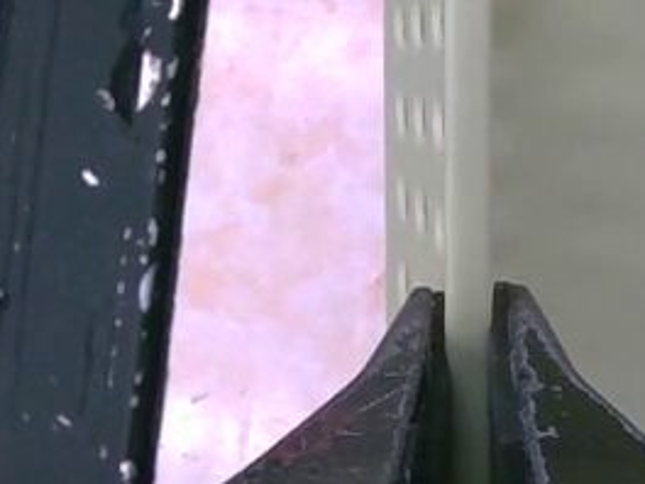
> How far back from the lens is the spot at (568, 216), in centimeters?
21.9 centimeters
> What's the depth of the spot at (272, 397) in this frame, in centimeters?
34.3 centimeters
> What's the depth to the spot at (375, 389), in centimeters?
10.4 centimeters
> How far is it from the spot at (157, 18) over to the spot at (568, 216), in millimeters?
171 millimeters
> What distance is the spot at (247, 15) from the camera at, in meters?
0.333 meters
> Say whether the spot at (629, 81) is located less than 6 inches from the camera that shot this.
no
